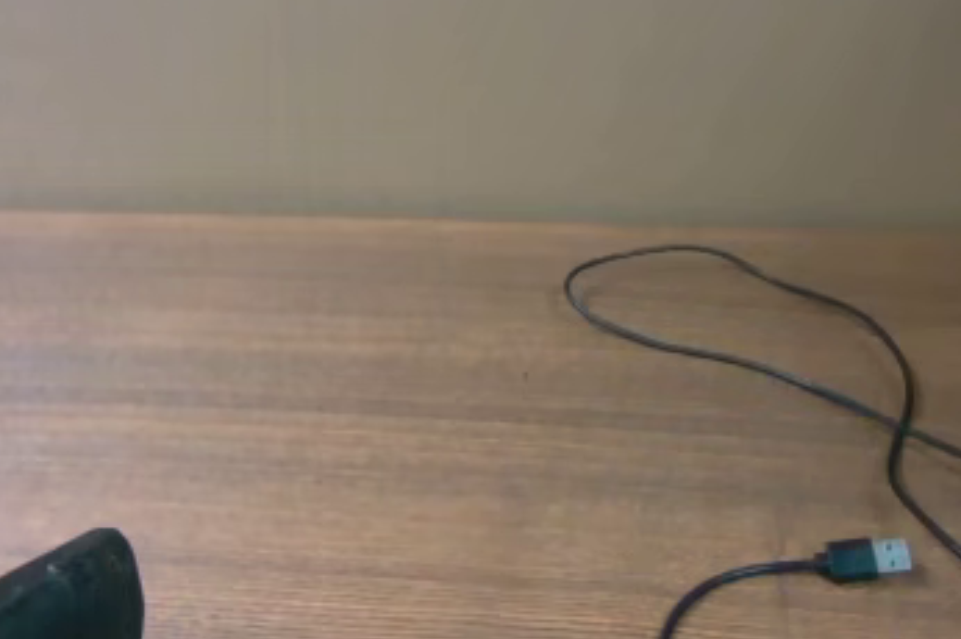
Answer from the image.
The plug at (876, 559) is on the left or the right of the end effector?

right

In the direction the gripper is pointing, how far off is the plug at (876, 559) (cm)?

about 18.7 centimetres

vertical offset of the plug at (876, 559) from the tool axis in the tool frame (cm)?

down: 17.5 centimetres

